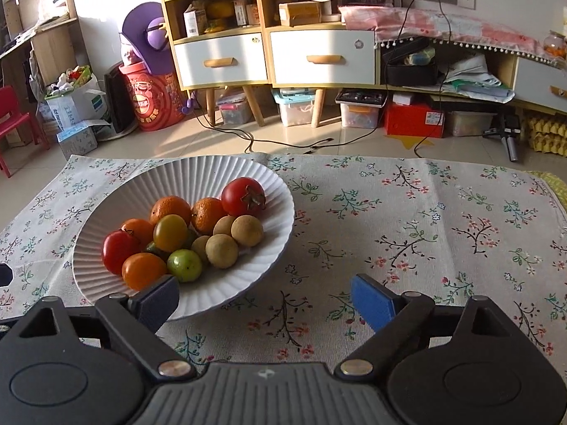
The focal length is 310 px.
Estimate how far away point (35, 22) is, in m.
1.363
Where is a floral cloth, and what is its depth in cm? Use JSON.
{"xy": [450, 232], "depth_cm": 25.6}
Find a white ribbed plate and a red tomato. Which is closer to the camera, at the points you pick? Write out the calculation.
White ribbed plate: at (195, 178), depth ≈ 33.4 cm
Red tomato: at (243, 196), depth ≈ 25.9 cm
Comparison: 25.9 < 33.4
Closer to the camera: red tomato
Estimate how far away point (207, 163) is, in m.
0.341
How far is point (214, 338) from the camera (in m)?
0.211
